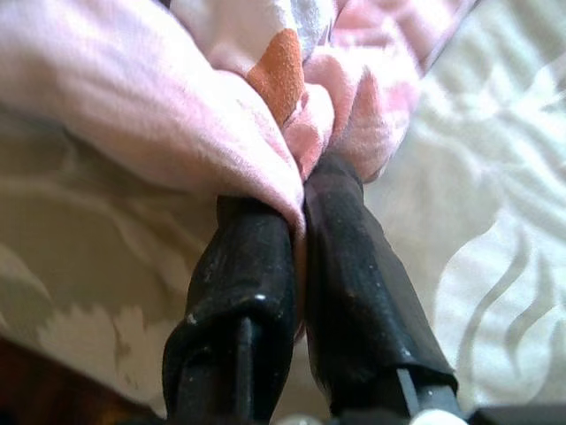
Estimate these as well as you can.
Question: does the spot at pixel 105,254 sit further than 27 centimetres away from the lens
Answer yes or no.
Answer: No.

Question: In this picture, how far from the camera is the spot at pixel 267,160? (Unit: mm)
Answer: Around 69 millimetres.

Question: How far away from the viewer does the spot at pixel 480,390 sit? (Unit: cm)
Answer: Around 11 centimetres.

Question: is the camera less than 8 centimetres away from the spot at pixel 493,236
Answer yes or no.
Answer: No.

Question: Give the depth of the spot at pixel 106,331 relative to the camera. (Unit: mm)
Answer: Around 124 millimetres.

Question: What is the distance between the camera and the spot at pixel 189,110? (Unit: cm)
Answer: Around 6 centimetres.

